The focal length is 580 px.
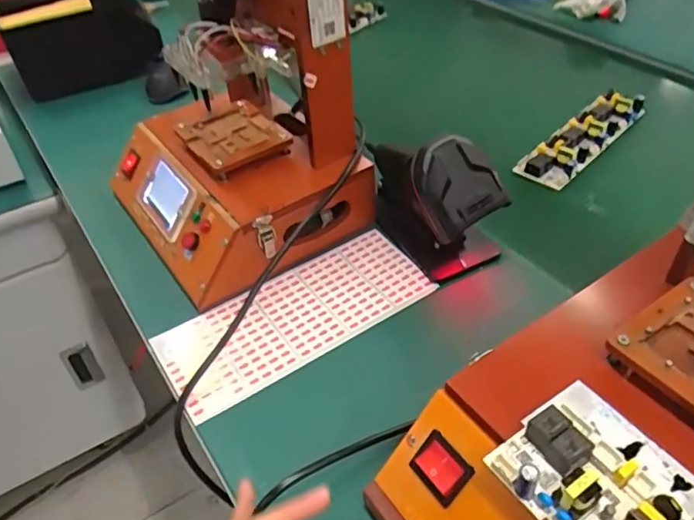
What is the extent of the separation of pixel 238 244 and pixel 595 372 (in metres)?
0.31

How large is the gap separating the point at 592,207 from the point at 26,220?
749 millimetres

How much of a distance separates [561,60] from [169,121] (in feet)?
2.71

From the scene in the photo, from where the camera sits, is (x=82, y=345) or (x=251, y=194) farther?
(x=82, y=345)

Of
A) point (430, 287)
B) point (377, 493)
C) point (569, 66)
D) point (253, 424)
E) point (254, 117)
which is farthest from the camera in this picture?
point (569, 66)

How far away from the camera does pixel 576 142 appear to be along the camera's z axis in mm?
718

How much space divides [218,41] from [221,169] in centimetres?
11.6

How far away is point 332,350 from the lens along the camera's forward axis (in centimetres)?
50.6

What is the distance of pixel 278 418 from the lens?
1.630 ft

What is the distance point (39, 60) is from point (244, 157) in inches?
17.64

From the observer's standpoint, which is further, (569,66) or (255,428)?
(569,66)

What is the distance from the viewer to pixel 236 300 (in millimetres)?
550

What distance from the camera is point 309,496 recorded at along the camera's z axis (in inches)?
12.42

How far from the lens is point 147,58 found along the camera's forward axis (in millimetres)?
891

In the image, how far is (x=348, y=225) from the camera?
60.6 centimetres

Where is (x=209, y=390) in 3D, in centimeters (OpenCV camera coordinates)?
(-11.6, 11.1, 48.6)

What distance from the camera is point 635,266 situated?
1.383 ft

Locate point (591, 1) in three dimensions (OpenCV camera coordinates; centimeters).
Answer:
(42.5, -45.0, 101.3)

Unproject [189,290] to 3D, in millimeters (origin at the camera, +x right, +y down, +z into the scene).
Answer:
(-151, 29, 547)

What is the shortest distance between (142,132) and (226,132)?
0.362 feet

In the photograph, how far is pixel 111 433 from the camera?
3.719 ft

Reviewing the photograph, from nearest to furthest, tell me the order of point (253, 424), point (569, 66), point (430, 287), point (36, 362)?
point (253, 424)
point (430, 287)
point (36, 362)
point (569, 66)

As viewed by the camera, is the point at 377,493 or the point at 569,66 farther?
the point at 569,66
